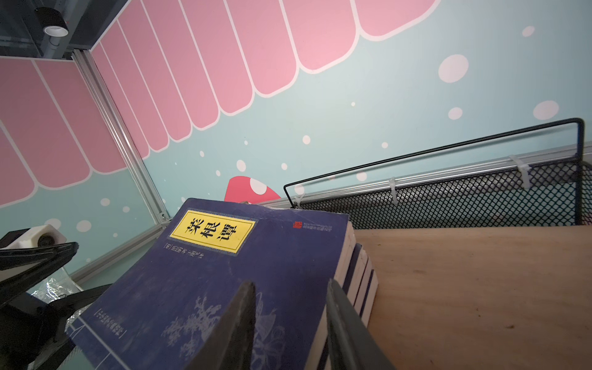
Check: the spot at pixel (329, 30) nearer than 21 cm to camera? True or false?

false

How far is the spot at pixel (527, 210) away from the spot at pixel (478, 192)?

5.1 cm

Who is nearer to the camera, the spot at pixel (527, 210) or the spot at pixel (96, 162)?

the spot at pixel (527, 210)

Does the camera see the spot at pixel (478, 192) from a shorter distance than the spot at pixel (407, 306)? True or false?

false

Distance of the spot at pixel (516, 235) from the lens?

15.5 cm

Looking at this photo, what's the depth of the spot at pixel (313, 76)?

35.7 cm

